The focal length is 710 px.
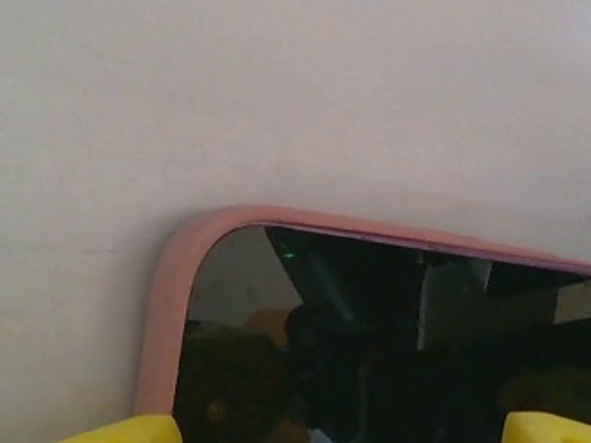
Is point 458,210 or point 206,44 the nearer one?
point 206,44

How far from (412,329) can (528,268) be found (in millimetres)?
33

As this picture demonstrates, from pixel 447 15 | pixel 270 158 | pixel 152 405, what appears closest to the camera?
pixel 152 405

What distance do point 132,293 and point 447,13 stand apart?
0.293ft

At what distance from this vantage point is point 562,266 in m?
0.151

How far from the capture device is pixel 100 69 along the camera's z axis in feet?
0.338

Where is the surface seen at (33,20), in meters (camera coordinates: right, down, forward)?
(-0.036, -0.028, 0.097)

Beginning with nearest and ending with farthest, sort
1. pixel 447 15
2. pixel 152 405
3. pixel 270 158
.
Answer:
pixel 152 405 → pixel 270 158 → pixel 447 15

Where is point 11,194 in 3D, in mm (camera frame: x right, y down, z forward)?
(-38, -4, 96)

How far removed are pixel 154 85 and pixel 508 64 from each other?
9.0cm

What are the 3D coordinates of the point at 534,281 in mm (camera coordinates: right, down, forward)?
(49, 12, 145)

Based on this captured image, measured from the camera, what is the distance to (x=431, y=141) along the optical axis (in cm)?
14.5

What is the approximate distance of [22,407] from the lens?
0.316 ft

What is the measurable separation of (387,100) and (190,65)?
0.142 ft

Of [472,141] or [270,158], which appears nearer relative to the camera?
[270,158]

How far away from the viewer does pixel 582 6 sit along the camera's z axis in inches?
7.13

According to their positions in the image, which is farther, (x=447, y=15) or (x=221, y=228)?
(x=447, y=15)

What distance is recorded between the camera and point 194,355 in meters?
0.102

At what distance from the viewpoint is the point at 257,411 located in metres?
0.108

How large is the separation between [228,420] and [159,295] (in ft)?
0.068

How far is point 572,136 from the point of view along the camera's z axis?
17.6cm

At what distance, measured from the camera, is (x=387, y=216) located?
137mm

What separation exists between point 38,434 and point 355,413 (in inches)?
1.94
